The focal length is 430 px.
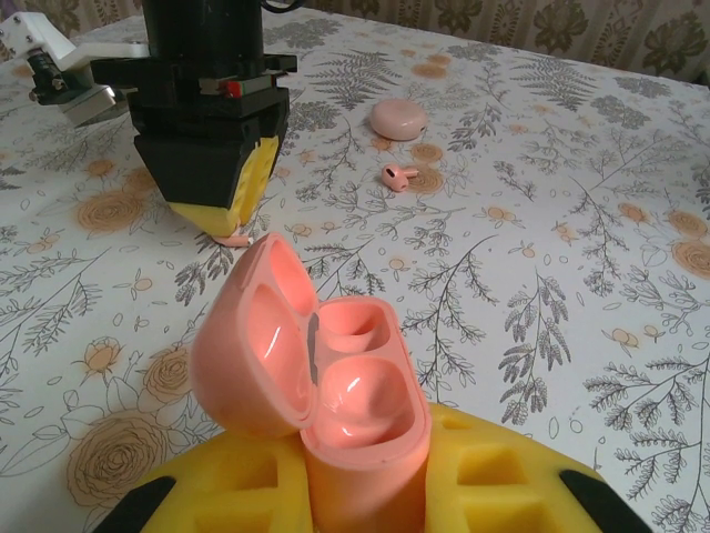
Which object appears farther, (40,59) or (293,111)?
(293,111)

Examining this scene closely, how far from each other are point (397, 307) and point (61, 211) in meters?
0.231

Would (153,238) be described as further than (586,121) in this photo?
No

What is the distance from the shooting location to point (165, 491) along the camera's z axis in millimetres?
60

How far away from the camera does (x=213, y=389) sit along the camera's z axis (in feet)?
0.193

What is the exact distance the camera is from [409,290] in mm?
255

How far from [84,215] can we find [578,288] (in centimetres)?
32.0

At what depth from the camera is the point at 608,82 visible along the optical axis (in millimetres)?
494

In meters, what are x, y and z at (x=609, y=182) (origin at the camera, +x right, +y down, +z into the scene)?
(0.204, -0.069, 0.348)

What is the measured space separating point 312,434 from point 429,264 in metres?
0.212

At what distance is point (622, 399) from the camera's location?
0.213 meters

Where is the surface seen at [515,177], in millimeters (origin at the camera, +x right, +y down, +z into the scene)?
(125, -72, 345)

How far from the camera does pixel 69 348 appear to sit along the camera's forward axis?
8.41 inches

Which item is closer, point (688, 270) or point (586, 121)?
point (688, 270)

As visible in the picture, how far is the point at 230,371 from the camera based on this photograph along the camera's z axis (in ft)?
0.187

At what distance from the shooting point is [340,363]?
0.270 ft

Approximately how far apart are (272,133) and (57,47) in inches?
4.52

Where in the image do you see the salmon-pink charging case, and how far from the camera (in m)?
(355, 389), 0.080 m
